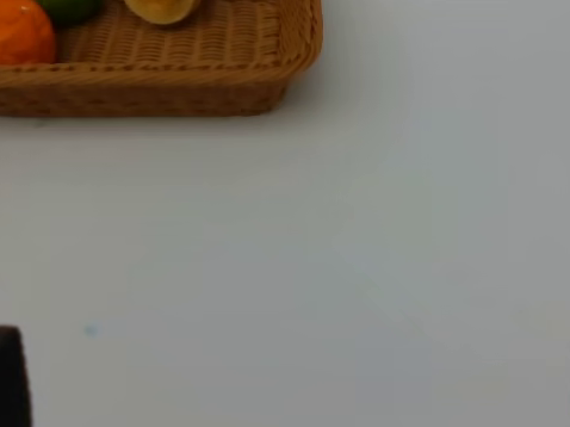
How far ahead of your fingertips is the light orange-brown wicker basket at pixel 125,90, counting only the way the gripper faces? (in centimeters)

39.6 centimeters.

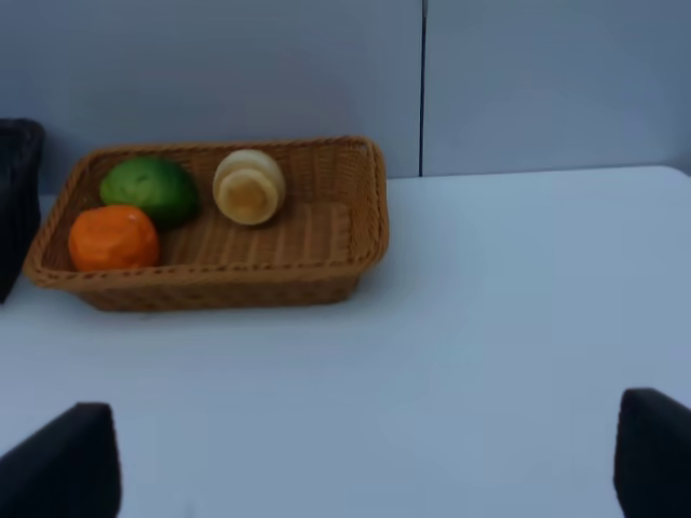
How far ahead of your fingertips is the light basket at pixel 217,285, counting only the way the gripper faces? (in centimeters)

37.3 centimeters.

